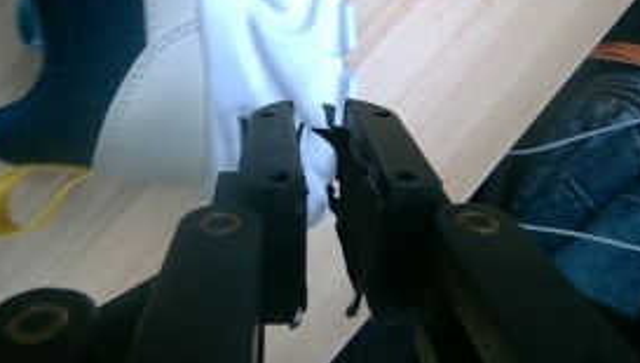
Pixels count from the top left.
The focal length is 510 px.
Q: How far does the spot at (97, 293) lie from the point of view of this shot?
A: Estimated at 192 mm.
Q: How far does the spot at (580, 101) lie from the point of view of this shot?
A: Estimated at 353 mm.
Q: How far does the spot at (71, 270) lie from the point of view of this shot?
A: Estimated at 188 mm.
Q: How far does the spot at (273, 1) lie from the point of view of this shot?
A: Estimated at 128 mm.
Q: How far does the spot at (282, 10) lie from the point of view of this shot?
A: Estimated at 128 mm.
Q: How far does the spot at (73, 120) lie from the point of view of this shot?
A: Estimated at 128 mm.
